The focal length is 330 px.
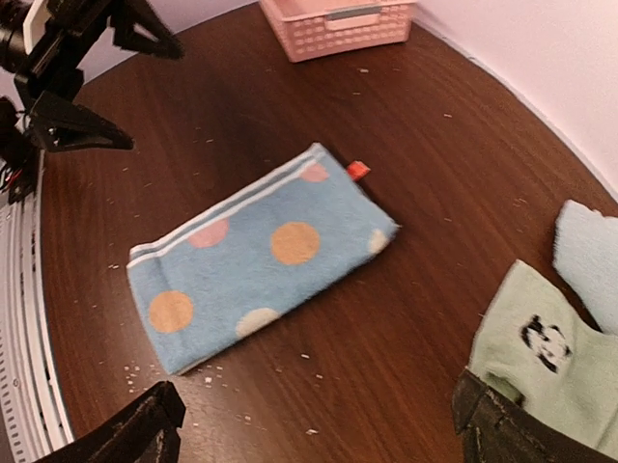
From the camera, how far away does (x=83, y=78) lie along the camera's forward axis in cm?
19.9

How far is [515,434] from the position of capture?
5.9cm

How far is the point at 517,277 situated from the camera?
275 mm

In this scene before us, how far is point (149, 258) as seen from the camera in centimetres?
30.3

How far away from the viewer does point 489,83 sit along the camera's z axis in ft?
1.336

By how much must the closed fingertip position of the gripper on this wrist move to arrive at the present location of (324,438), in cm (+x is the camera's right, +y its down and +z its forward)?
(0.8, 11.8, 14.1)

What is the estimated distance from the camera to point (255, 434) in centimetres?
23.7

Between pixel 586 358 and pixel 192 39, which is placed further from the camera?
pixel 192 39

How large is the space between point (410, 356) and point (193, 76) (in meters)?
0.495

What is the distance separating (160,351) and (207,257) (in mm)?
101

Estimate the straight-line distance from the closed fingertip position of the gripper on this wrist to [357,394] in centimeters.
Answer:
18.0

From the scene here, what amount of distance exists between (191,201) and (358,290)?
0.207 meters

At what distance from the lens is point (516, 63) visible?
1.255 feet

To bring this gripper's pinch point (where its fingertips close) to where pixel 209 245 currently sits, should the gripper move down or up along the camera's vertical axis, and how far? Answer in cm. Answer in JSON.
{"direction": "up", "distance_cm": 3.9}

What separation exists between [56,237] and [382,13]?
55.5 cm

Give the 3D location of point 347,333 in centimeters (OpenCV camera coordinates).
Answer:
(2.9, 9.0, 27.3)

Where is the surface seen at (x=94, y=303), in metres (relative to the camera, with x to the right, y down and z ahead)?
(-0.245, 0.082, 0.303)

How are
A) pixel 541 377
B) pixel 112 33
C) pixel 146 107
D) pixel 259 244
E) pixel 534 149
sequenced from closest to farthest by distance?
pixel 541 377 < pixel 259 244 < pixel 534 149 < pixel 146 107 < pixel 112 33

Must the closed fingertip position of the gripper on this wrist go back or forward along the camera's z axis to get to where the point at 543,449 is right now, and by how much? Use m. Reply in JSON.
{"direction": "back", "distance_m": 0.044}

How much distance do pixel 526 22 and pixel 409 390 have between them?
0.484m

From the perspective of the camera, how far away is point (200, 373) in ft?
0.869

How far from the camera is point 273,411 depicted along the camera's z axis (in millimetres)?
246

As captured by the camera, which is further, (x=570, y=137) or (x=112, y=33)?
(x=112, y=33)

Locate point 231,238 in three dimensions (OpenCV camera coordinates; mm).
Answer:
(-80, 9, 310)

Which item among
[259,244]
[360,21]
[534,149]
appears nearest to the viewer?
[259,244]

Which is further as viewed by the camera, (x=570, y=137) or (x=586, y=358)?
(x=570, y=137)

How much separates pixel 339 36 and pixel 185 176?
293mm
